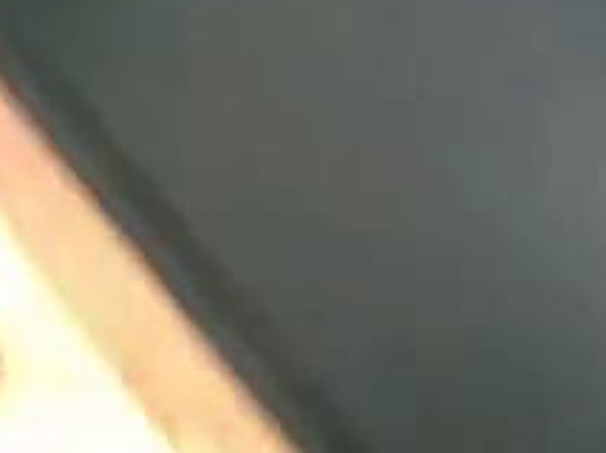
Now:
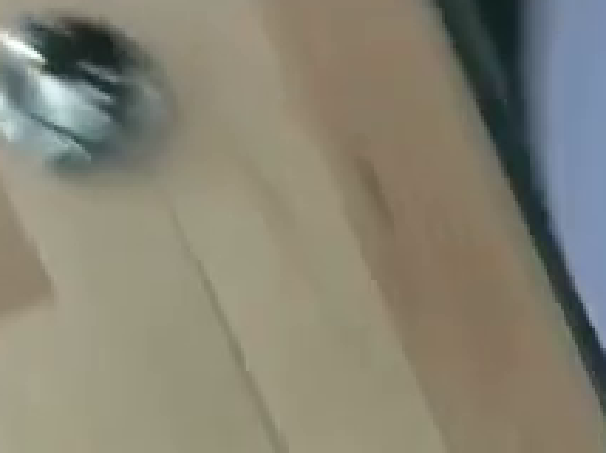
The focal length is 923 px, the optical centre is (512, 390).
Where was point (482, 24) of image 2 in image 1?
[162, 258]
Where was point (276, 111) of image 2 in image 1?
[59, 343]
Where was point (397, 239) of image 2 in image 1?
[153, 400]
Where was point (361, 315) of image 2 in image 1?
out of view
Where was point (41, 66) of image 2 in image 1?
out of view
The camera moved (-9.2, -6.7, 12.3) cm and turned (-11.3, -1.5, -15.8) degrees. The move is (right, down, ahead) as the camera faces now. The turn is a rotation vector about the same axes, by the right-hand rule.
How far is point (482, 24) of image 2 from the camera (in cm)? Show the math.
Same point in image 1: (162, 258)
Lens distortion: small
Corrected for the turn = (162, 258) rotated by (11.3, 1.5, 15.8) degrees = (246, -25)
Parallax in x = 246 - 482 = -236 px
Pixels from centre = 246 - 512 = -266 px
Depth = (focal length * move right - pixels from centre * move ahead) / parallax = (923 * (-9.2) - (-266) * 12.3) / (-236) = (-8491.6 - (-3271.8)) / (-236) = -5219.8 / (-236) = 22.1 cm
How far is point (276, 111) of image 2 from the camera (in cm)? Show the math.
Same point in image 1: (59, 343)
Lens distortion: small
Corrected for the turn = (59, 343) rotated by (11.3, 1.5, 15.8) degrees = (126, 36)
Parallax in x = 126 - 276 = -150 px
Pixels from centre = 126 - 512 = -386 px
Depth = (focal length * move right - pixels from centre * move ahead) / parallax = (923 * (-9.2) - (-386) * 12.3) / (-150) = (-8491.6 - (-4747.8)) / (-150) = -3743.8 / (-150) = 25.0 cm
